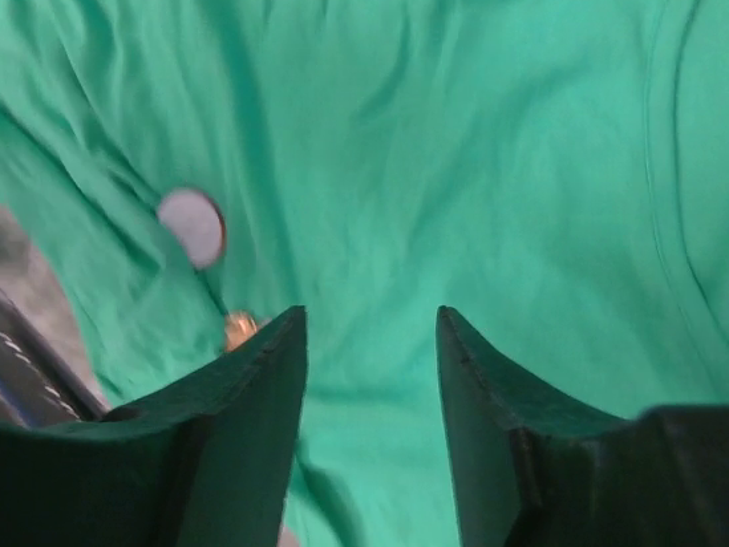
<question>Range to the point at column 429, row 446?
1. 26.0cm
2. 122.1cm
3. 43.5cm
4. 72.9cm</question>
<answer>1</answer>
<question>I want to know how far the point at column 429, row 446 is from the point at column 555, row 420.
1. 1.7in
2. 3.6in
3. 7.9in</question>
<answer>3</answer>
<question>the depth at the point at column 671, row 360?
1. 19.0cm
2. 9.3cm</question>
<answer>1</answer>
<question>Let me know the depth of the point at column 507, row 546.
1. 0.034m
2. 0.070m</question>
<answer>2</answer>
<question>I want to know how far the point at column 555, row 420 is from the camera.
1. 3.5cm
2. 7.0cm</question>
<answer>2</answer>
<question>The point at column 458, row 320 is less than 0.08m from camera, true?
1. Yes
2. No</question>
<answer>2</answer>
